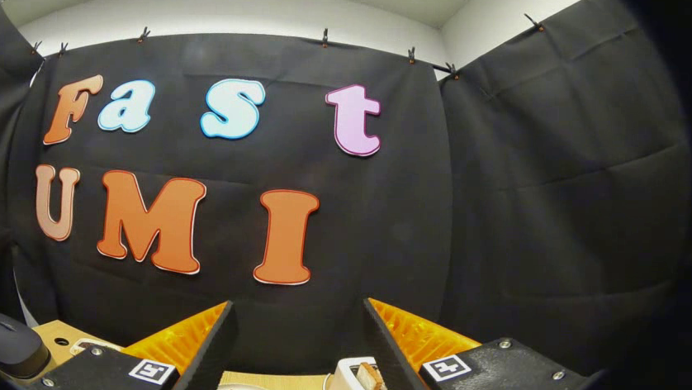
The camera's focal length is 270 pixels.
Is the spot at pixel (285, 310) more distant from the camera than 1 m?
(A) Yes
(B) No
B
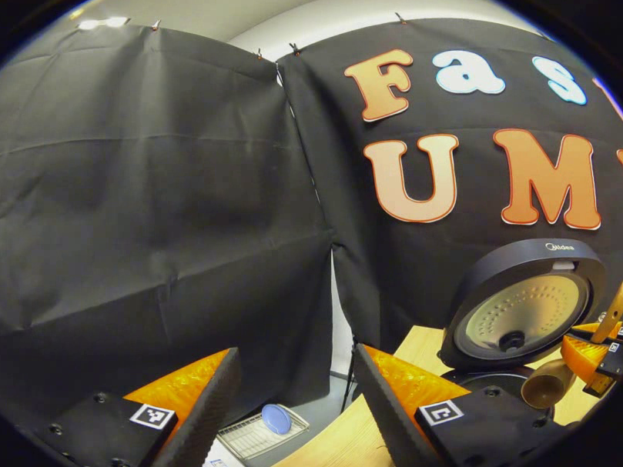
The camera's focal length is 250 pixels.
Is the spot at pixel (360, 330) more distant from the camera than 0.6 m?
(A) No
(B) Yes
B
